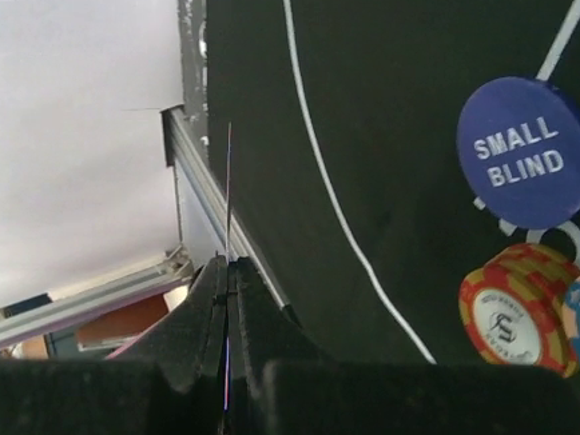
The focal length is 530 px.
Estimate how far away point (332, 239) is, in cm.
30.6
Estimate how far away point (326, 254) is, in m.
0.318
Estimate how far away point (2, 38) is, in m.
0.464
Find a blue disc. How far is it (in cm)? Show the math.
Position in the image: (525, 150)
Edge pixels: (526, 79), (526, 227)
Size in the image = 227 - 79 = 148 px
Real size ≈ 4.6 cm
Depth = focal length · real size / size in the image = 530 · 4.6 / 148 = 16.5 cm
